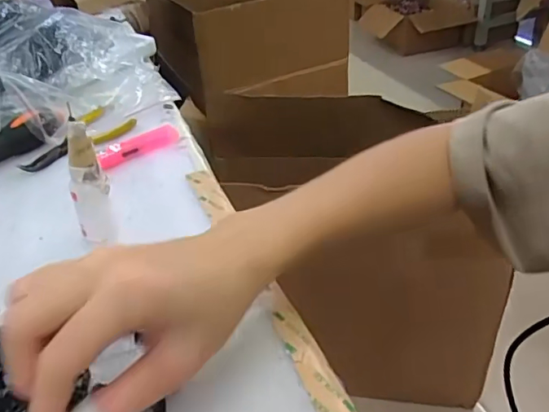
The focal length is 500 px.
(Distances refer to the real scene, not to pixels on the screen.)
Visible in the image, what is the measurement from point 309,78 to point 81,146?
3.263 feet

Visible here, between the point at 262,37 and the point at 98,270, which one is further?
the point at 262,37

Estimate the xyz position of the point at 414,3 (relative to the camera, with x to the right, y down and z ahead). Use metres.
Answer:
(0.642, -0.946, 2.357)

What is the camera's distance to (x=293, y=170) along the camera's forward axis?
120.8cm

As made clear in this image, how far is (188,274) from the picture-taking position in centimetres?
22.0

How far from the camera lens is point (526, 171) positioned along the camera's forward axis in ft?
0.997

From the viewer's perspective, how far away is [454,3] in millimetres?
2259

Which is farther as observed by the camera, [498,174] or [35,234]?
[35,234]

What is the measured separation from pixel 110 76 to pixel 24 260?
0.865ft

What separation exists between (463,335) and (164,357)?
2.707 feet

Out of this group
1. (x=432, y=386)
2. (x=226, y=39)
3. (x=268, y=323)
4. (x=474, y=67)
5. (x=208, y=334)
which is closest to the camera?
(x=208, y=334)

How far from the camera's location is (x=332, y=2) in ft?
3.985

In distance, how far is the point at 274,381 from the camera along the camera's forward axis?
25.9cm

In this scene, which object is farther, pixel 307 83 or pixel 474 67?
pixel 474 67

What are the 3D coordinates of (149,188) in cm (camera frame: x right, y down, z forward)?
(-10.3, -1.5, 40.6)

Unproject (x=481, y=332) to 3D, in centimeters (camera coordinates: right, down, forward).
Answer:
(35.6, 21.7, 93.3)

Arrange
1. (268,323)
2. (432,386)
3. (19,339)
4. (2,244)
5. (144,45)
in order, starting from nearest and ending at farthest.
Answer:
1. (19,339)
2. (268,323)
3. (2,244)
4. (144,45)
5. (432,386)

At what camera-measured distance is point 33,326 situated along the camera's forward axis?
19.7 centimetres

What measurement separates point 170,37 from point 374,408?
1.090 metres

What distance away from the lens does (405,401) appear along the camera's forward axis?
1.047 meters

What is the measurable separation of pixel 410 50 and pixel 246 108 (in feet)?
4.737

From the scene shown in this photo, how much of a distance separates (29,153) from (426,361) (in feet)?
2.543

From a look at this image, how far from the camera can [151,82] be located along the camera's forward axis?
519 mm
